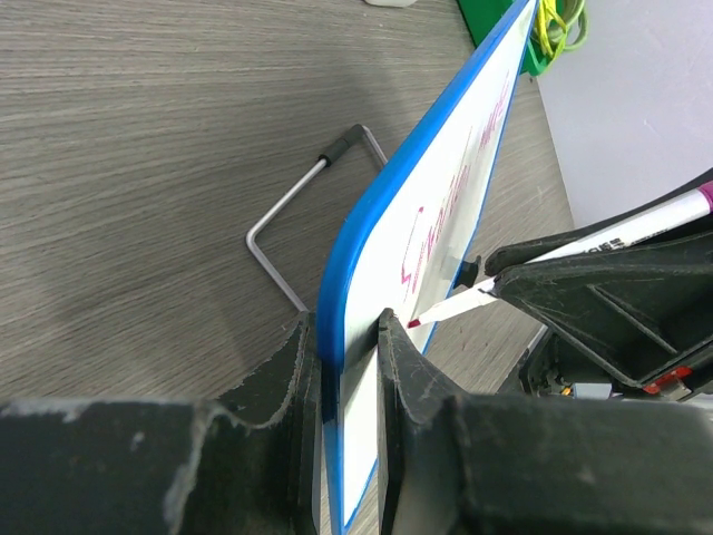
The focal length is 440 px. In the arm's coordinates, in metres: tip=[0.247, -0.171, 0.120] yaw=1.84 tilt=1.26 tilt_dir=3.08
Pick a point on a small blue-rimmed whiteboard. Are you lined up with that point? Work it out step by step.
Small blue-rimmed whiteboard: at (404, 239)
Going straight down, the gripper lands at: (198, 343)
Error right in the image ≈ 0.002 m
Error up in the image ≈ 0.024 m
Image right, in the arm's axes = (cos(yaw), sin(yaw)) = (cos(1.84), sin(1.84)) = (-0.266, 0.964)
Image up, in the arm's axes = (-sin(yaw), cos(yaw)) = (-0.964, -0.266)
Move = error right * image right + error up * image up = 0.002 * (-0.266, 0.964) + 0.024 * (-0.964, -0.266) = (-0.024, -0.004) m
Target = tip + move = (0.247, -0.171) + (-0.024, -0.004) = (0.223, -0.175) m
Distance to move = sqrt((-0.024)^2 + (-0.004)^2) = 0.024 m
Lined up (within 0.02 m)? 0.024 >= 0.02, so no
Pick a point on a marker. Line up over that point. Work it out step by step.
Marker: at (689, 206)
Going straight down, the gripper lands at: (198, 343)
Error right in the image ≈ 0.100 m
Error up in the image ≈ 0.045 m
Image right, in the arm's axes = (cos(yaw), sin(yaw)) = (cos(1.84), sin(1.84)) = (-0.266, 0.964)
Image up, in the arm's axes = (-sin(yaw), cos(yaw)) = (-0.964, -0.266)
Move = error right * image right + error up * image up = 0.100 * (-0.266, 0.964) + 0.045 * (-0.964, -0.266) = (-0.070, 0.084) m
Target = tip + move = (0.247, -0.171) + (-0.070, 0.084) = (0.177, -0.087) m
Distance to move = sqrt((-0.070)^2 + 0.084^2) = 0.109 m
Already lined up (within 0.02 m)? 0.109 >= 0.02, so no
